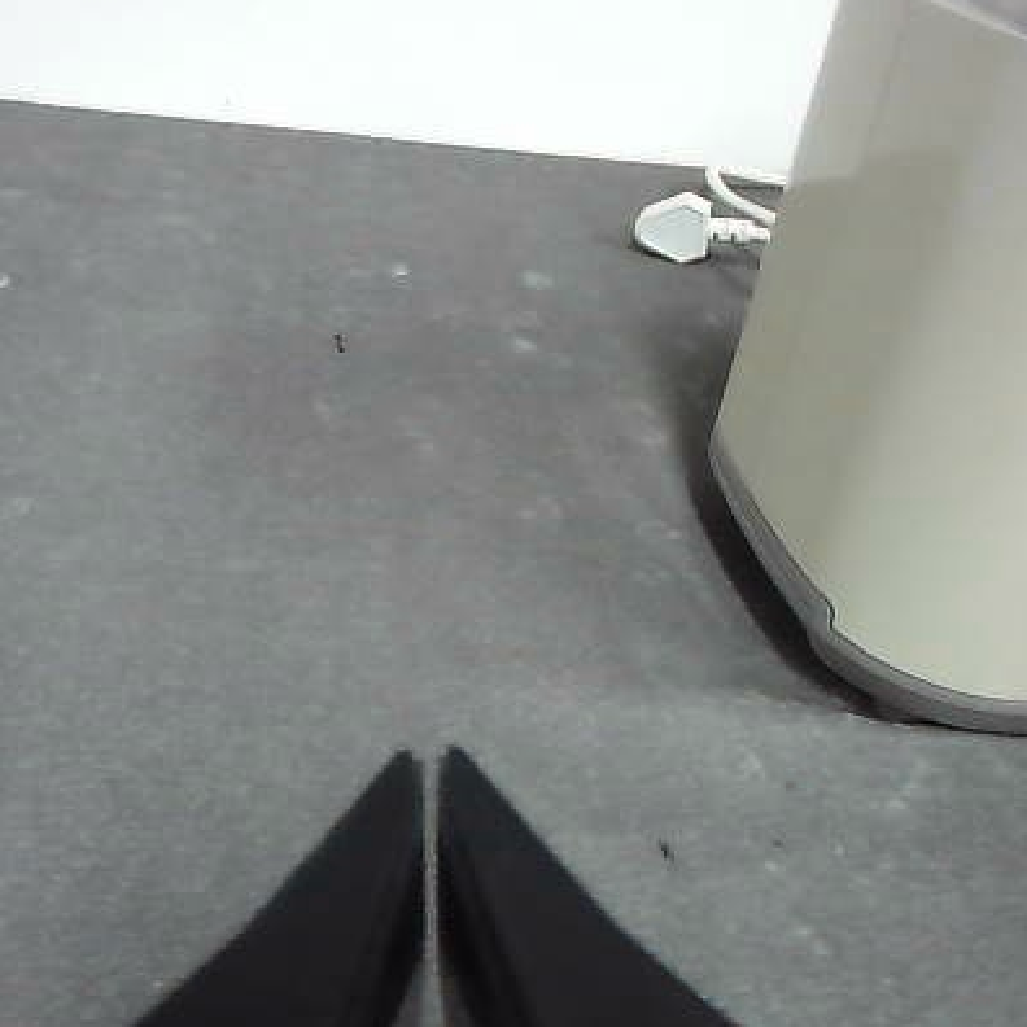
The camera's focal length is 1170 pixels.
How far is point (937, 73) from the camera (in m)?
0.264
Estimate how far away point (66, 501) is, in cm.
36.3
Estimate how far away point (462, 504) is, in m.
0.389
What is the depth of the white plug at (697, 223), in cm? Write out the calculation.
True size ≈ 3.2 cm
Edge pixels: (689, 194), (707, 256)
Size in the image = √((707 − 689)² + (256 − 194)²) = 65 px
Distance = focal length × true size ÷ size in the image = 1170 × 3.2 ÷ 65 = 57.6 cm
